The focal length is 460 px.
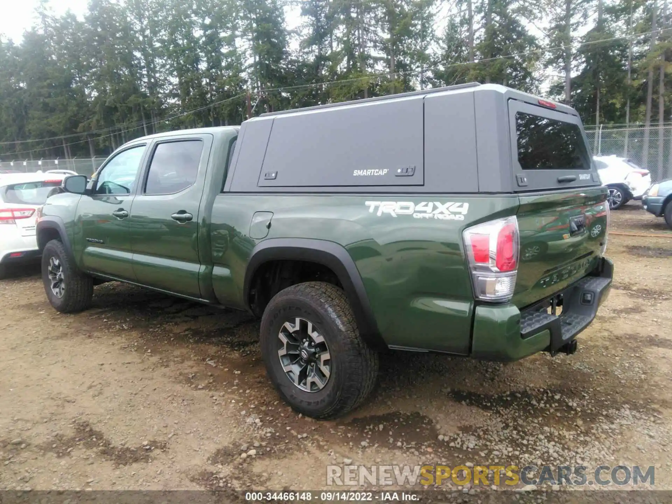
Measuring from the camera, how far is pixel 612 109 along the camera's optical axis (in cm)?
2944

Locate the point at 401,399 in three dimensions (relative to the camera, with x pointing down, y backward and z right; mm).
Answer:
(1015, -3156, 454)

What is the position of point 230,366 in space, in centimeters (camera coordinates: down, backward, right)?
(94, -375, -86)

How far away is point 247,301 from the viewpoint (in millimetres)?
3258

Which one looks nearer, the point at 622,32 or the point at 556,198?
the point at 556,198

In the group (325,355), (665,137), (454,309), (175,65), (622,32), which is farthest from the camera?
(175,65)

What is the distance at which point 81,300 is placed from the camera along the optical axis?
16.5 feet

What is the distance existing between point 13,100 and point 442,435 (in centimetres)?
6839

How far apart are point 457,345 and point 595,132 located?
17401mm

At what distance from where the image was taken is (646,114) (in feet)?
85.8

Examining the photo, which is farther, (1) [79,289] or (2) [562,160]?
(1) [79,289]

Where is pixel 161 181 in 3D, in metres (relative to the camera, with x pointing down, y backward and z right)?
(-0.61, -3.96, -1.50)

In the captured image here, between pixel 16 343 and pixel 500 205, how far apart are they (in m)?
4.55

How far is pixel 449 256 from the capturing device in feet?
7.41

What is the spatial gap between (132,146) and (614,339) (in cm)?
477

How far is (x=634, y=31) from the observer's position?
2531 centimetres

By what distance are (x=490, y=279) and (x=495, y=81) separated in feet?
91.9

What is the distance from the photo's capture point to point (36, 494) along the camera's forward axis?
2.35m

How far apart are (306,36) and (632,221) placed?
31.3 meters

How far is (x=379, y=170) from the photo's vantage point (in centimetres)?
260

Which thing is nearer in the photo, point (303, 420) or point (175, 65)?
point (303, 420)

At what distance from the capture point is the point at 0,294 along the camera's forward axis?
20.2 ft

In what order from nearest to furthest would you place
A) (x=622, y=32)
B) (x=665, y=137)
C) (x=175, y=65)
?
1. (x=665, y=137)
2. (x=622, y=32)
3. (x=175, y=65)
